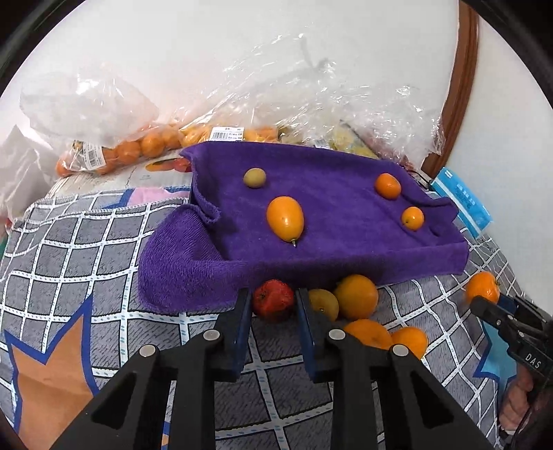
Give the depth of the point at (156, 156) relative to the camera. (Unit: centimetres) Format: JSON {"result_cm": 28.4}
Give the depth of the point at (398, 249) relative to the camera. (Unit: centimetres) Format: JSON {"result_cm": 20.9}
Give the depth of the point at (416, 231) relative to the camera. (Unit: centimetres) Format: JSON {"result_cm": 23.6}
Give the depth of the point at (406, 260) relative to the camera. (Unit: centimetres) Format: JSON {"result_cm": 16.0}
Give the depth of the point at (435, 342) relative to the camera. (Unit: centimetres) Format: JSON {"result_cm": 13.2}
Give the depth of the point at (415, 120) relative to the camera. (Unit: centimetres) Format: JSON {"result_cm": 27.8}
